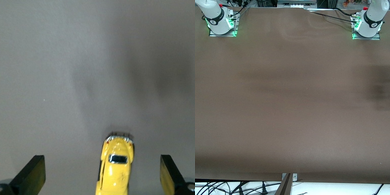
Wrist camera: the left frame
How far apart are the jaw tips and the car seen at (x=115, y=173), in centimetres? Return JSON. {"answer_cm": 12}
